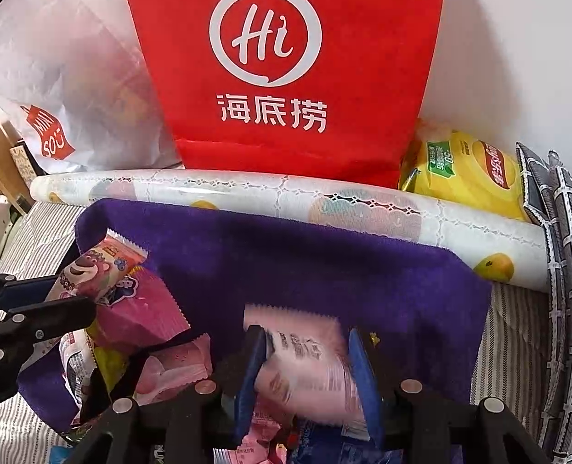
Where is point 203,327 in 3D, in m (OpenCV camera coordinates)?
(-0.062, 0.069, 0.195)

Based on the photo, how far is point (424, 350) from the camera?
163 mm

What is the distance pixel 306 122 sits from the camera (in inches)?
8.22

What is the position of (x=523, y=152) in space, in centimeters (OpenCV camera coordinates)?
(26.8, -10.2, 23.2)

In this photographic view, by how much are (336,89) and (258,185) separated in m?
0.093

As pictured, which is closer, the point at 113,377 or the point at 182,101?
the point at 113,377

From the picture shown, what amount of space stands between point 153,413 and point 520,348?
10.31 inches

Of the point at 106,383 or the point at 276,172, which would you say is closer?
the point at 106,383

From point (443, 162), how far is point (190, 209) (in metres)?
0.227

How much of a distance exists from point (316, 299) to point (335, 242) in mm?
43

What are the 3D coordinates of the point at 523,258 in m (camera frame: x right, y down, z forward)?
(0.197, 0.016, 0.175)

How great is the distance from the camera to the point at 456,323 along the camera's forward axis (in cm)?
15.8

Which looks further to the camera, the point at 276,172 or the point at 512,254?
the point at 276,172

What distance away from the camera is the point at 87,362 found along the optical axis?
137 mm

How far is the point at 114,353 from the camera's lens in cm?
14.4

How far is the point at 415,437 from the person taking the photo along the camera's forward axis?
5.0 cm

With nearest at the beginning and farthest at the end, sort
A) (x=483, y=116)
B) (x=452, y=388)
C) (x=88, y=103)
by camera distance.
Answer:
(x=452, y=388), (x=88, y=103), (x=483, y=116)

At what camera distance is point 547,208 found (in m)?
0.183

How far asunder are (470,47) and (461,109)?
7.8 cm

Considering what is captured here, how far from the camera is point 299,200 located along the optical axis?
0.688ft

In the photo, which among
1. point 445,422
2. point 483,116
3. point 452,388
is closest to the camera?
point 445,422

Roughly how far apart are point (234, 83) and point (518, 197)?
0.949 ft

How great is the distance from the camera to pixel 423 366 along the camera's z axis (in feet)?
0.515
